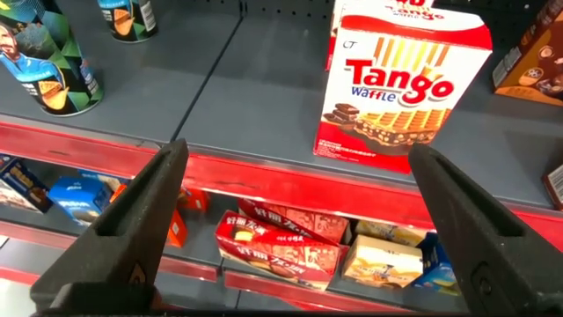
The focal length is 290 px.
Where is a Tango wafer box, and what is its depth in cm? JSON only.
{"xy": [413, 51], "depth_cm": 19.5}
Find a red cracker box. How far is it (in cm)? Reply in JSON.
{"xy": [300, 259], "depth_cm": 56.2}
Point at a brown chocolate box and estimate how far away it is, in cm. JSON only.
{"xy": [529, 70], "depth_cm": 34.8}
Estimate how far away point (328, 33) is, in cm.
46.0
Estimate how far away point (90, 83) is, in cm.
32.4
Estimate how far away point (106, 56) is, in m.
0.398
